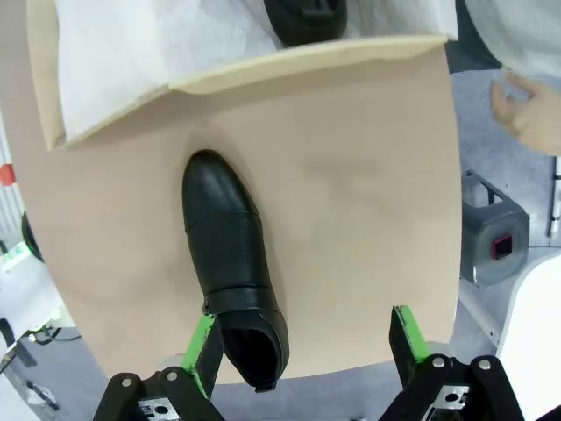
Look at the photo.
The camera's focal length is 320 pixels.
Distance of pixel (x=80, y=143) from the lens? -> Approx. 33.7 cm
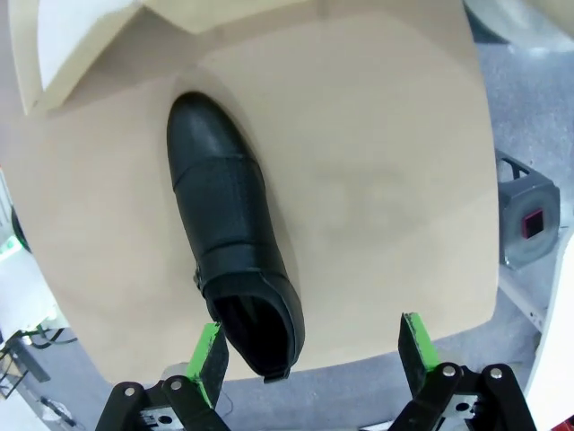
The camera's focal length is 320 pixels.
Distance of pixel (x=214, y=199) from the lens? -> Approx. 26.0 cm
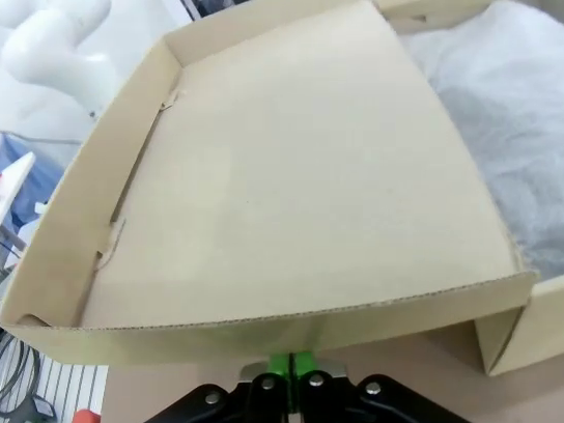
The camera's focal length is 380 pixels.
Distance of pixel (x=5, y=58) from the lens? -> Approx. 50.5 cm
